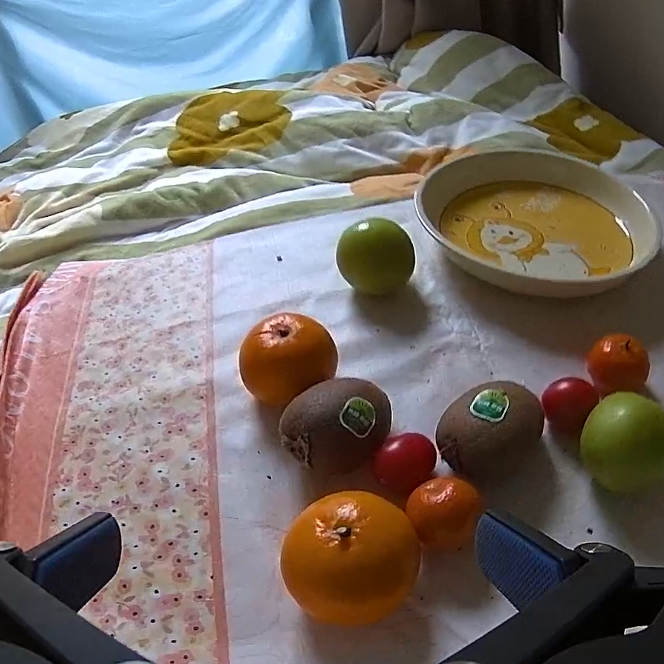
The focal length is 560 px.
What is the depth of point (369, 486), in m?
0.29
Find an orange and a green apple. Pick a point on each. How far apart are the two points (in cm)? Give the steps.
Orange: at (350, 550), depth: about 22.3 cm
Green apple: at (630, 437), depth: about 23.7 cm
Offset in the image plane: about 14.8 cm
Depth offset = 23.7 - 22.3 = 1.4 cm
Distance = sqrt(offset in the image plane^2 + depth offset^2) = sqrt(14.8^2 + 1.4^2) = 14.9 cm
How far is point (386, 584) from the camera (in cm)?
22.1
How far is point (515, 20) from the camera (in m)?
1.21
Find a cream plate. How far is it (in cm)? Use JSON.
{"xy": [531, 222], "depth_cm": 42.0}
